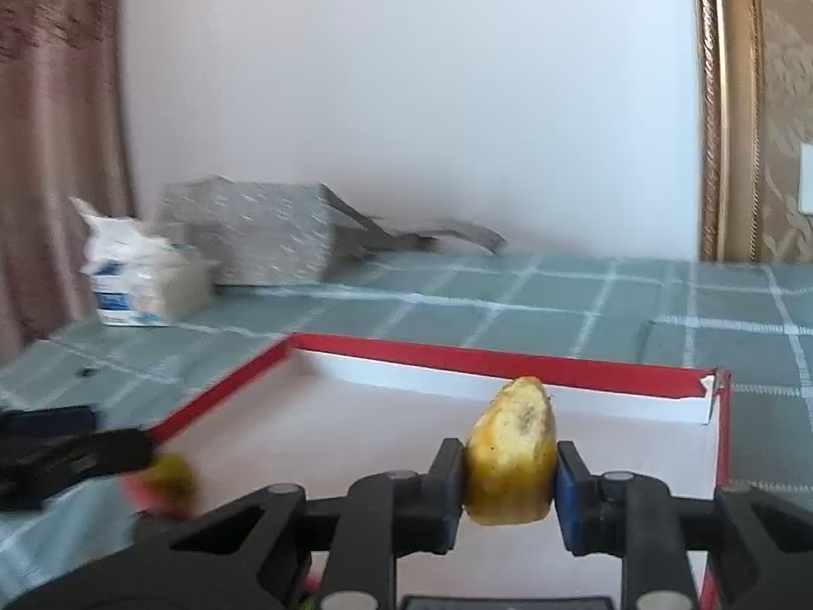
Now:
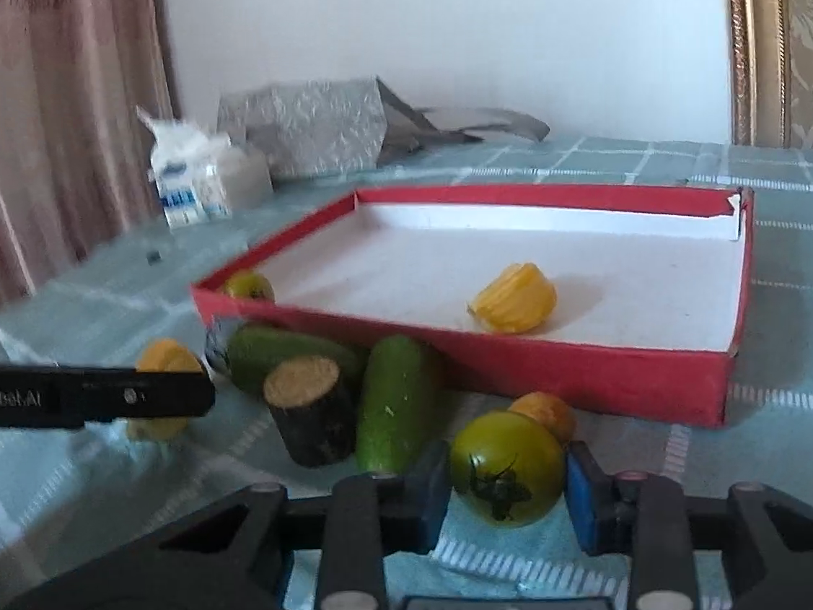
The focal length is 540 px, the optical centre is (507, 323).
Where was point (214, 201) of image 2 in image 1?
[148, 308]
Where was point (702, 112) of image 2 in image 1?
[667, 219]
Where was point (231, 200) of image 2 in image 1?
[167, 308]
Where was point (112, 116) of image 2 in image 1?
[61, 184]
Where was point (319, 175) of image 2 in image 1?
[261, 284]
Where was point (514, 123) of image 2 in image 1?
[468, 232]
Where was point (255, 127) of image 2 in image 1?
[198, 224]
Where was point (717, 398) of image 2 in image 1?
out of view
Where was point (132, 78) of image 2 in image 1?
[84, 141]
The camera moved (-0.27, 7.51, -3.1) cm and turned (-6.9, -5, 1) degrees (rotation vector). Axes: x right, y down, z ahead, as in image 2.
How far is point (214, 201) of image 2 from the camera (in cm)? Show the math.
Same point in image 1: (148, 308)
Lens distortion: too large to triangulate
Depth by eye ≈ 57.2 cm
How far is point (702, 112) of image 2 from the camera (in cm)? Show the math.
Same point in image 1: (667, 219)
Lens distortion: too large to triangulate
Depth by eye ≈ 73.5 cm
